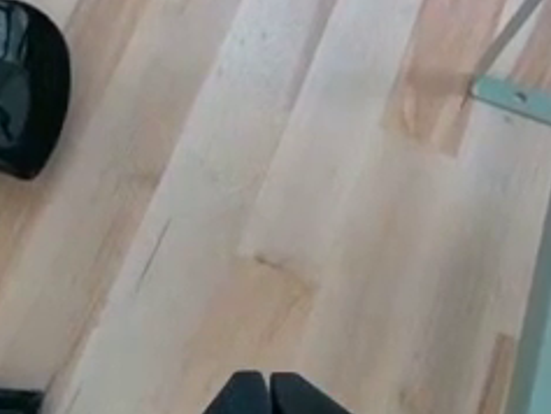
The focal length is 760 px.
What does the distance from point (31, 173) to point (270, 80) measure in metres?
0.134

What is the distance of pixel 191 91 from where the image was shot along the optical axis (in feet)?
1.270

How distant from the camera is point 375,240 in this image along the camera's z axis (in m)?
0.373

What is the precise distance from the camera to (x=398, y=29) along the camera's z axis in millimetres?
424

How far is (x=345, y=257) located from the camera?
36.7 centimetres

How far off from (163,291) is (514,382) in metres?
0.181

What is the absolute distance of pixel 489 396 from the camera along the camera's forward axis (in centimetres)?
35.3

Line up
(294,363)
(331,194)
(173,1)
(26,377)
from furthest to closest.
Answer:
(173,1) > (331,194) > (294,363) > (26,377)

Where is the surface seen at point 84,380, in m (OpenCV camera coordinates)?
(-0.084, 0.076, 0.322)

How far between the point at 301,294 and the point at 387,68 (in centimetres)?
13.4

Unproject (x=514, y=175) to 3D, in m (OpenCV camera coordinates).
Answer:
(0.121, -0.015, 0.401)

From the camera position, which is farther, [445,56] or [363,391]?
[445,56]

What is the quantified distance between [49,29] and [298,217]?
147mm

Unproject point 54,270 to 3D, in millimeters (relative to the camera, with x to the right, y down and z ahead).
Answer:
(-101, 29, 339)

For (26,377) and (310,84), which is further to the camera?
(310,84)

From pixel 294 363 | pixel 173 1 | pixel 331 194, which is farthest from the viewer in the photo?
pixel 173 1

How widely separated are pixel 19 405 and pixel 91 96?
15.6cm

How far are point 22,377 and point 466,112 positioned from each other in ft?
0.848

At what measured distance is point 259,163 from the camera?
1.240ft

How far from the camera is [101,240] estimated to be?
34.8cm

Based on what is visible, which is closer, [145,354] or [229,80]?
[145,354]

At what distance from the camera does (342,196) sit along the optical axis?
0.379 metres

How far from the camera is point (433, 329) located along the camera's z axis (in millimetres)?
361
